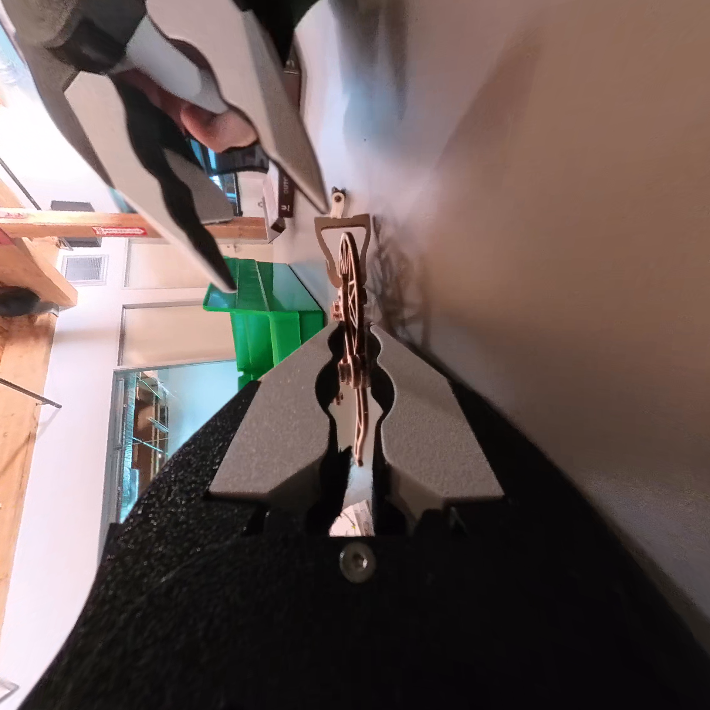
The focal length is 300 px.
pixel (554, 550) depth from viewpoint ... 0.2 feet
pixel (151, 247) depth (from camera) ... 15.0 feet
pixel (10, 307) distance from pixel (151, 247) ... 6.1 feet
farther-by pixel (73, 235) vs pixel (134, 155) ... 9.5 feet
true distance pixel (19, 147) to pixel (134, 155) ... 18.0 feet
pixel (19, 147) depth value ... 11.2 feet
